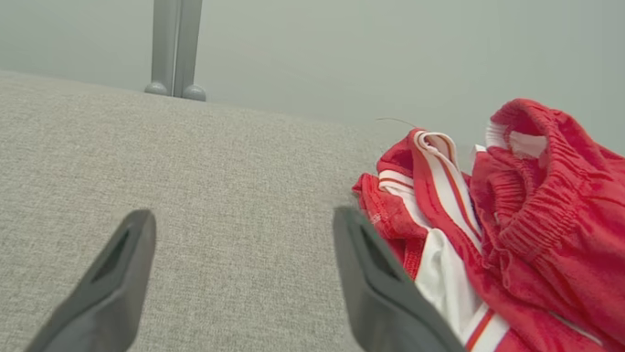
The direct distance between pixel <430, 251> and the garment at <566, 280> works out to 2.4 in.
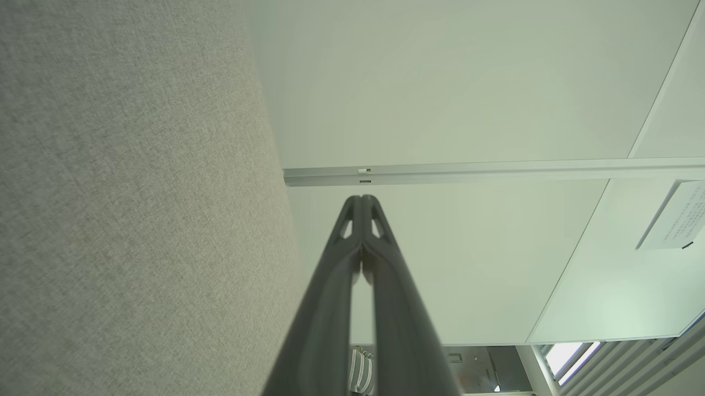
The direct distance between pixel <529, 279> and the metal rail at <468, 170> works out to 21.3 in.
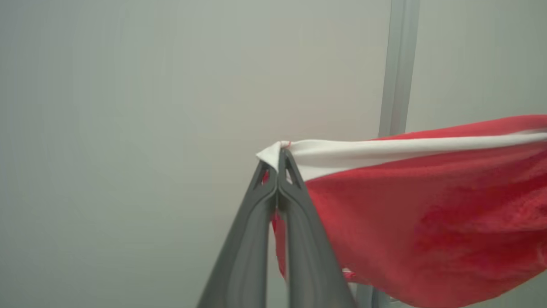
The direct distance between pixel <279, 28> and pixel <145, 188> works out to 12.8 in.
